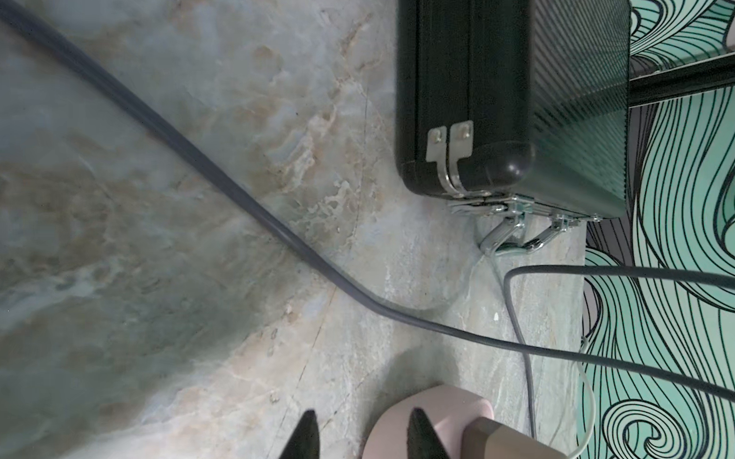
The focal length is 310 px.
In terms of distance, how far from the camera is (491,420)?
0.171m

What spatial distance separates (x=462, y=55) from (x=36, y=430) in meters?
0.183

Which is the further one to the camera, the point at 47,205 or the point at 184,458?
the point at 184,458

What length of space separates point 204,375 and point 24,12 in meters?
0.103

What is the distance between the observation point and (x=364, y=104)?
0.511 feet

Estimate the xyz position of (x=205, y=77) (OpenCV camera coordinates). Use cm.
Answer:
(-5.4, -4.7, 10.5)

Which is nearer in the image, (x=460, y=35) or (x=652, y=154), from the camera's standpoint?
(x=460, y=35)

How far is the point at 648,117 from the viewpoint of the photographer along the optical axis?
1.609ft

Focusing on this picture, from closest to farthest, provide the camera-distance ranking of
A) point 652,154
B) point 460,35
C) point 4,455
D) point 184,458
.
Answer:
point 4,455, point 184,458, point 460,35, point 652,154

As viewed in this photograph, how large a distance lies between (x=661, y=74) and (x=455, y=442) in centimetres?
57.0

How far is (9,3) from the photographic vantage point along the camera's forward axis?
0.075 metres

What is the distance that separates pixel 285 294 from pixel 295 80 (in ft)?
0.267

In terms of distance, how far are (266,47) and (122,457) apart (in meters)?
0.135

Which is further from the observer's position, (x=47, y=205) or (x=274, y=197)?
(x=274, y=197)

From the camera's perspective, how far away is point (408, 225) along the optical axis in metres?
0.181

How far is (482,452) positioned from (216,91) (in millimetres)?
190

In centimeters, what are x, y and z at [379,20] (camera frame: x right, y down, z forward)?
(0.6, -9.9, 16.3)

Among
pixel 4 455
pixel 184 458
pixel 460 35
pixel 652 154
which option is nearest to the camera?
pixel 4 455

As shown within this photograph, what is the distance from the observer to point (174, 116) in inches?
3.90

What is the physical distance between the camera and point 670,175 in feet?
1.546

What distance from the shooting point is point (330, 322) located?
0.143 meters

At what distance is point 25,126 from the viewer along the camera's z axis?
77mm

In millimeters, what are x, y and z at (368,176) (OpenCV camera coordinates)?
(0, -25, 158)
